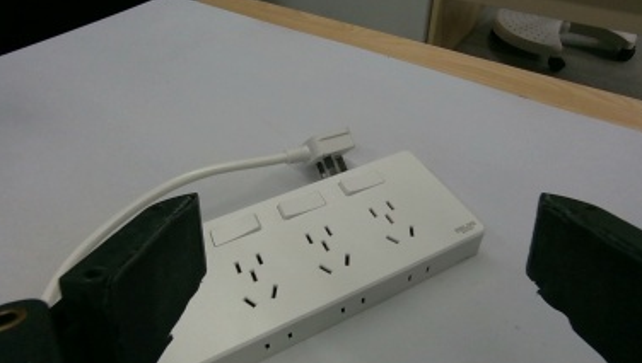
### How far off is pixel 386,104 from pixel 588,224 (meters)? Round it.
0.30 meters

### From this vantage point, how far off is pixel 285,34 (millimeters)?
478 millimeters

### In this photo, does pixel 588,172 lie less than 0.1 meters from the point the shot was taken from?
no

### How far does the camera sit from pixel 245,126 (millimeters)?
343 millimeters

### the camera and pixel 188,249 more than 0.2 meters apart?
no

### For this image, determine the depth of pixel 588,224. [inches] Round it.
3 inches

